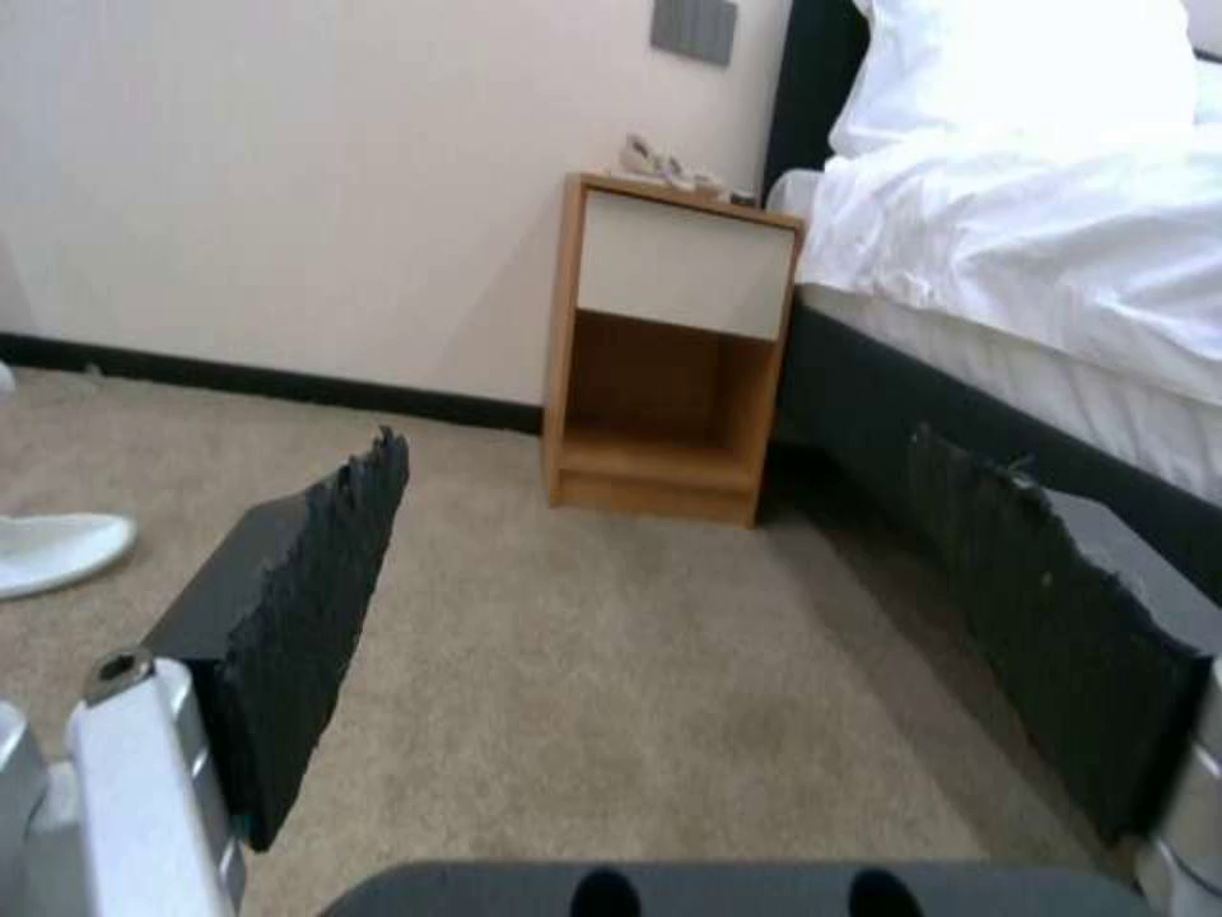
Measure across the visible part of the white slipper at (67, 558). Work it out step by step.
True size ≈ 8.4 cm
Edge pixels: (67, 515), (68, 583)
Size in the image = √((68 - 67)² + (583 - 515)²) = 68 px
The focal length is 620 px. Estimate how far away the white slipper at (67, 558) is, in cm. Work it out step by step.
Distance from the camera = focal length × true size / size in the image = 620 × 8.4 / 68 = 76.6 cm
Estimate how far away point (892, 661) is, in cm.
90.8
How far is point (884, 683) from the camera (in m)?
0.863
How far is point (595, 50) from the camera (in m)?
1.252
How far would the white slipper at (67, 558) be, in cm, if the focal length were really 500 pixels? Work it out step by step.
Distance from the camera = focal length × true size / size in the image = 500 × 8.4 / 68 = 61.8 cm
